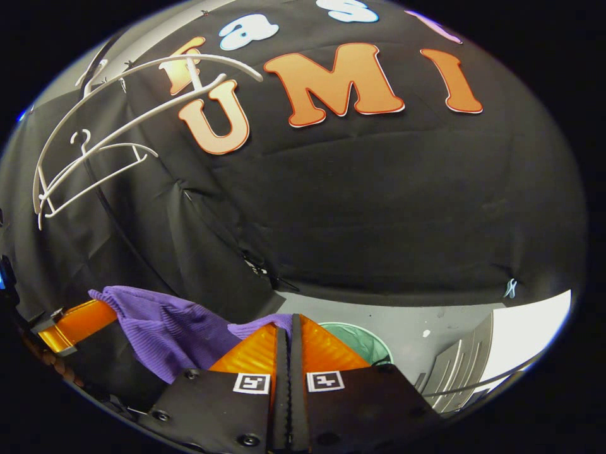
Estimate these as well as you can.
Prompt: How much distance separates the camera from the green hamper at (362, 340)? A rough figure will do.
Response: Roughly 583 mm.

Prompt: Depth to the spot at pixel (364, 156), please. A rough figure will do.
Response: Roughly 612 mm.

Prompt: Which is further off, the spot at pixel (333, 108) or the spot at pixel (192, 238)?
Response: The spot at pixel (192, 238).

